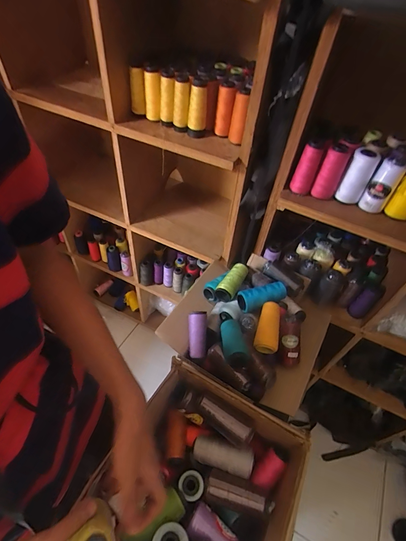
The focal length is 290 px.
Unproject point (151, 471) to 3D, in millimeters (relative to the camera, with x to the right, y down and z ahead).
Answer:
(-60, 237, 343)

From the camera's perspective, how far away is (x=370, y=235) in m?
0.601

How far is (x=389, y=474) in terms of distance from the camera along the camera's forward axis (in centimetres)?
110.0

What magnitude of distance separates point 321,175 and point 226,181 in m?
0.487

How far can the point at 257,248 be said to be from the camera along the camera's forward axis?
0.801 metres

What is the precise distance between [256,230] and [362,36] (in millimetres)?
436

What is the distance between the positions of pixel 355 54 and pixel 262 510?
0.799m

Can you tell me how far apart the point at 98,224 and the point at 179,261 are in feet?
1.309

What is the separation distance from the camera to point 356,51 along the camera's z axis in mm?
516

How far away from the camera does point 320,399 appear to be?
47.03 inches

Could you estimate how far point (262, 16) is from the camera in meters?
0.460

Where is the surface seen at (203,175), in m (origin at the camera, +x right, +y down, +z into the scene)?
(0.001, -0.350, 1.085)

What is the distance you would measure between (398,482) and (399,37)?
4.520 ft

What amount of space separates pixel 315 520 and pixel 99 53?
4.949 ft

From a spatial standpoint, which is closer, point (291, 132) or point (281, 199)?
point (291, 132)

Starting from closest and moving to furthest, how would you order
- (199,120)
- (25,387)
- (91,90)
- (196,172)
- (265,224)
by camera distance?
(25,387), (199,120), (265,224), (91,90), (196,172)

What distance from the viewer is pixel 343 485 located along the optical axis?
3.540 feet

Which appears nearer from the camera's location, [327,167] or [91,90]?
[327,167]

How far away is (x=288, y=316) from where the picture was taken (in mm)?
640

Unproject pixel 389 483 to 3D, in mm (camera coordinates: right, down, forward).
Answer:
(692, 792, 1085)

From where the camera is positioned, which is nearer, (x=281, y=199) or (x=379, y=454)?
(x=281, y=199)

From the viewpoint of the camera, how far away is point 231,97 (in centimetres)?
62.7

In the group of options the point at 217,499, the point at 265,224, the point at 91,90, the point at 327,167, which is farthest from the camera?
the point at 91,90
